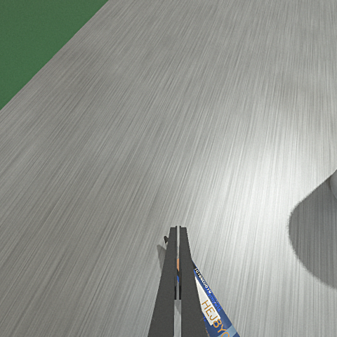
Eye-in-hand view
(1) whats closer to the camera the marker at (210,306) or the spot at (262,212)
Tell me briefly.
Solution: The marker at (210,306), it seems.
(2) The spot at (21,189) and the spot at (232,312): which one is nearer to the camera? Tell me briefly.
Solution: The spot at (232,312), by the look of it.
(3) In this photo, does the spot at (325,313) lie less than 10 cm from the point the shot was taken from? Write 1 for yes and 0 for no.
Solution: 0
(4) How far is the spot at (256,186) from where the picture was taken? Tell me briefly.
Solution: I'd say 25.0 cm.
(5) the depth at the spot at (99,28)? Tell me briefly.
Solution: Roughly 37.4 cm.
(6) depth of the spot at (3,49)
Tell me briefly.
Solution: It's about 133.9 cm away.
